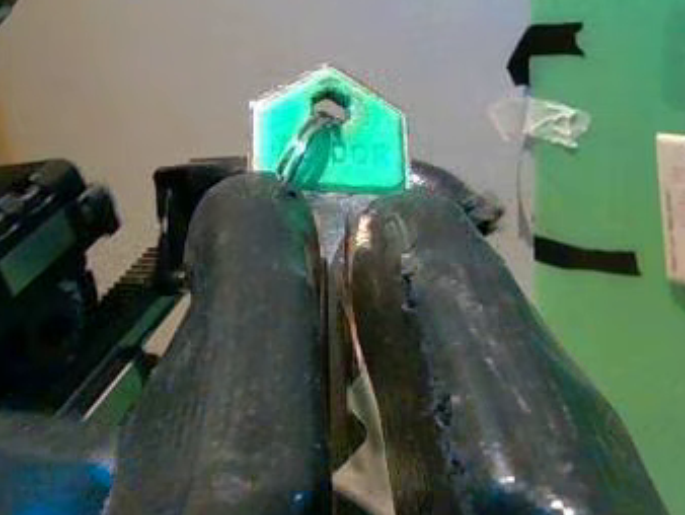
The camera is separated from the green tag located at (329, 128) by 11cm.
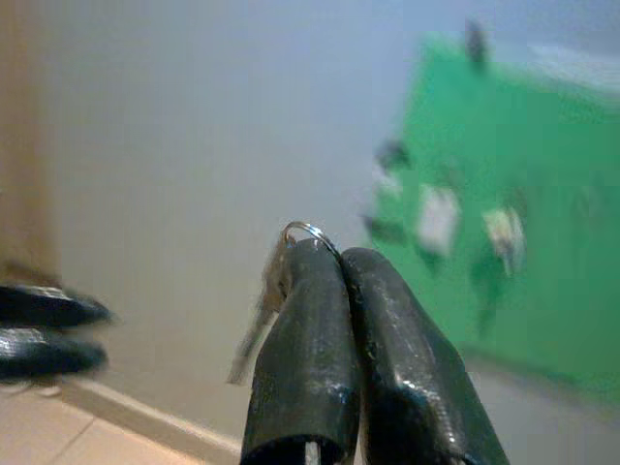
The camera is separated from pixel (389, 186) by 57cm.
